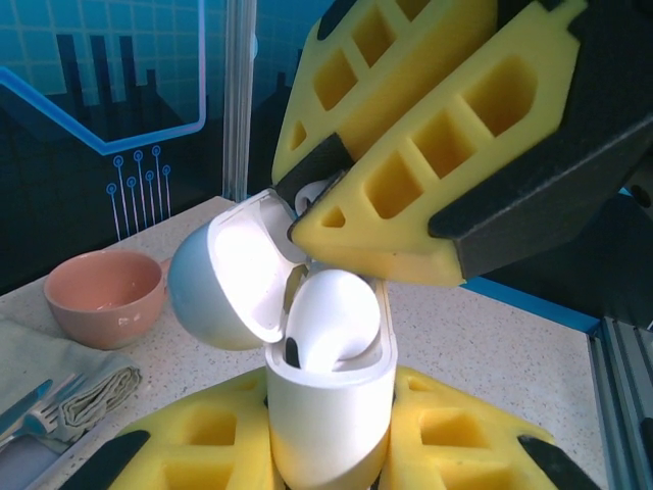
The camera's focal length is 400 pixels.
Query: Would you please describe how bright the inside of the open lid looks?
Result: The inside of the open lid looks very bright and nearly washed out.
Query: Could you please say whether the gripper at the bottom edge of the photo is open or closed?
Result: It appears to be closed around the white earbud case, with a yellow finger on each side.
Query: quick q: the case lid located at (x=235, y=281) under 20 cm from the cam? Yes or no?
Result: yes
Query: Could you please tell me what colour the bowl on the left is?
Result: The bowl is a pinkish, salmon colour.
Query: Can you tell how far the charging case located at (x=329, y=413) is from the camera, in centimeters? Number only.
Result: 5.5
Query: closest to cam between point (x=407, y=45) and point (x=93, y=331)?
Result: point (x=407, y=45)
